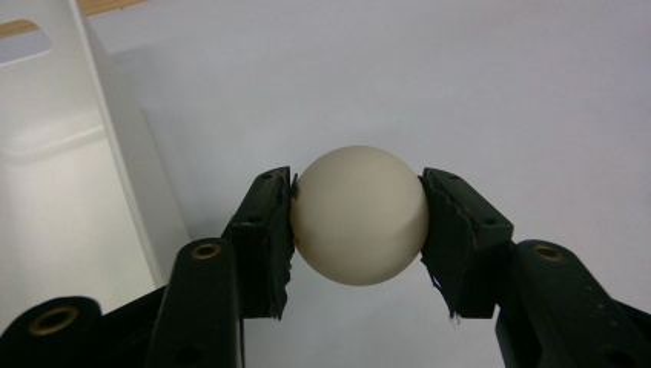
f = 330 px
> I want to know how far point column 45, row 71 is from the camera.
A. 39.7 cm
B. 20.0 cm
B
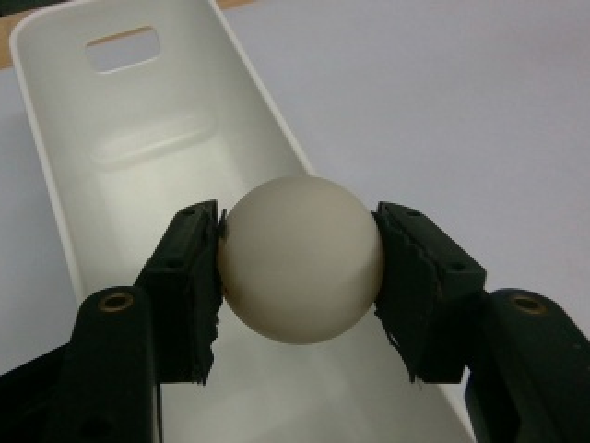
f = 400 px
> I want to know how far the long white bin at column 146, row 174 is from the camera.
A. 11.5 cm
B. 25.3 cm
B
